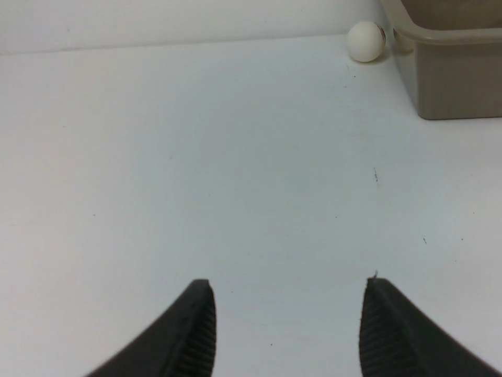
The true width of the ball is 40mm.
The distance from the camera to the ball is 495mm.
